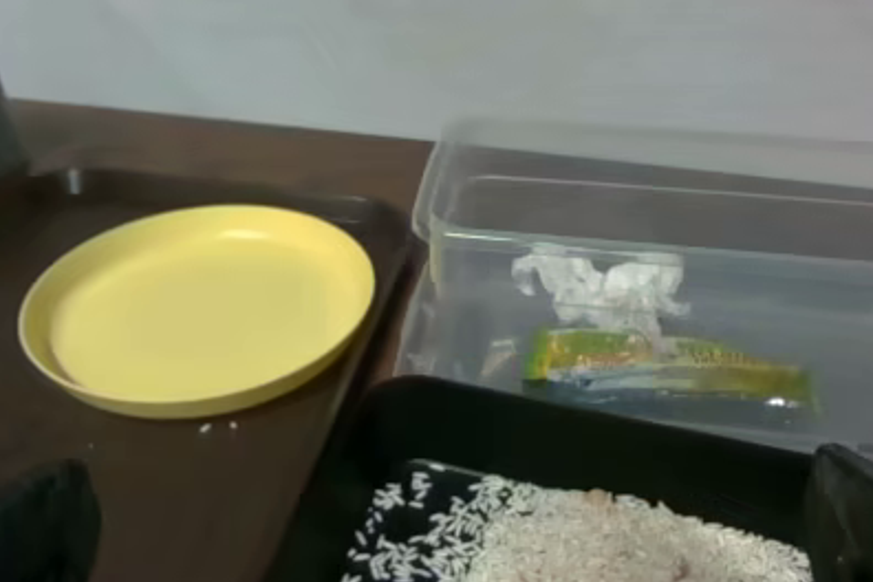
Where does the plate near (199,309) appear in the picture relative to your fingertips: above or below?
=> above
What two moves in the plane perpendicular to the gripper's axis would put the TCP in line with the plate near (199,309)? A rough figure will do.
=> left 13 cm / down 12 cm
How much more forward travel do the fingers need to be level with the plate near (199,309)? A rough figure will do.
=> 28 cm
